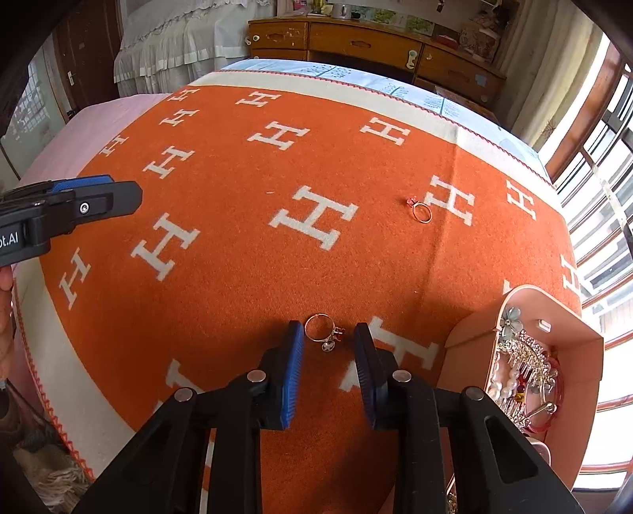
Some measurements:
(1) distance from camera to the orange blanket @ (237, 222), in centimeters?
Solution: Roughly 15.8 centimeters
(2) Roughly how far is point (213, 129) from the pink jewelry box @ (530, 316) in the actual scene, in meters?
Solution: Roughly 0.332 meters
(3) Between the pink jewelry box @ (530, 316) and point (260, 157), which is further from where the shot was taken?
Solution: Point (260, 157)
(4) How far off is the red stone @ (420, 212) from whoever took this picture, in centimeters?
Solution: Roughly 17.3 centimeters
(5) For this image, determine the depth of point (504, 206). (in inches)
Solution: Roughly 7.5 inches
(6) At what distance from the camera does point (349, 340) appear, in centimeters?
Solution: Roughly 12.8 centimeters
